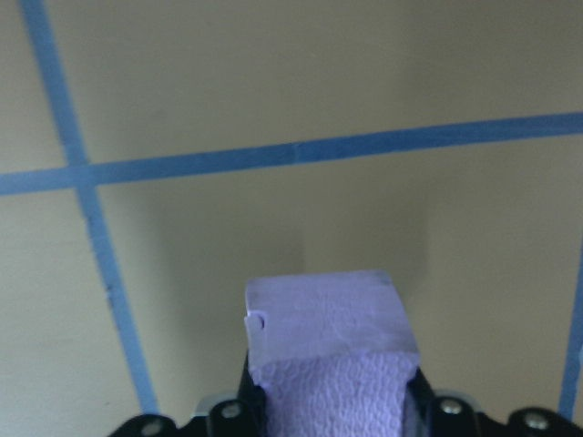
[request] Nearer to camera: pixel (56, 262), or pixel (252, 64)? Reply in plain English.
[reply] Looks like pixel (252, 64).
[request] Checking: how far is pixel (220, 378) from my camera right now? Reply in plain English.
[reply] Somewhere near 23.1 centimeters.
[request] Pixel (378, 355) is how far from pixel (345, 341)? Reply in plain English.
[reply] About 1.1 centimeters, straight-line.
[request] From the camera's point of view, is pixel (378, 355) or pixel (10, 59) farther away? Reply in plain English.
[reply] I'd go with pixel (10, 59).
